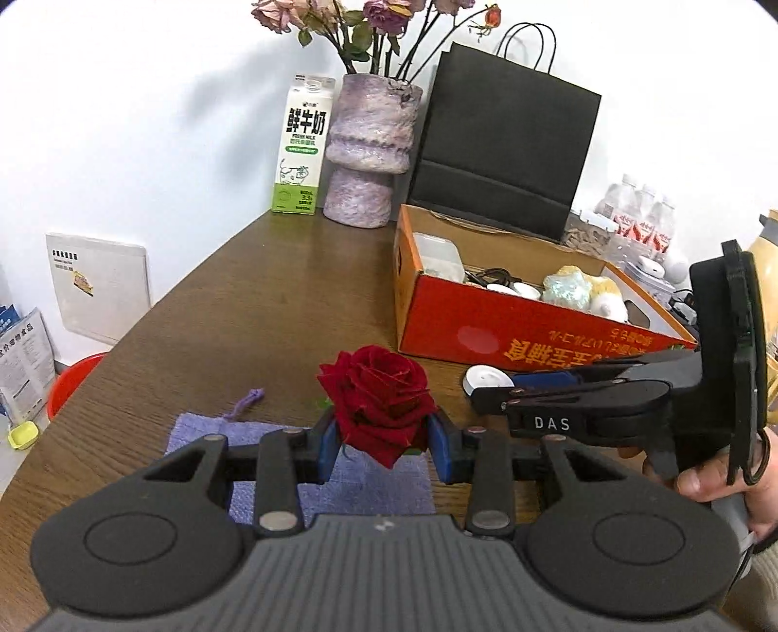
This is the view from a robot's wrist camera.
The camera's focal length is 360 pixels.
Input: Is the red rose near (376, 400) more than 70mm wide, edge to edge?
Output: no
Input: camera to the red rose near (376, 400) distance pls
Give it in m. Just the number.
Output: 0.124
